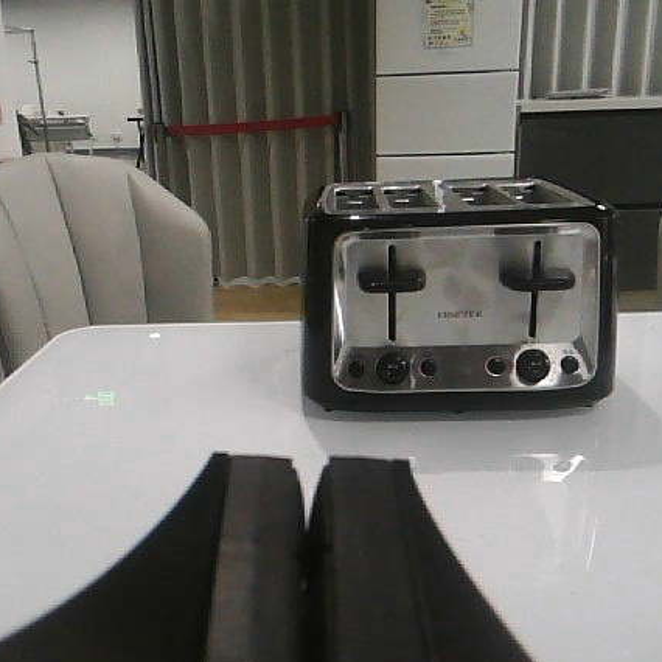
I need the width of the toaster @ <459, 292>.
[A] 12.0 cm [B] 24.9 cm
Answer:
B
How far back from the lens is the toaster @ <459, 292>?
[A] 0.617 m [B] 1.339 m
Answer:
A
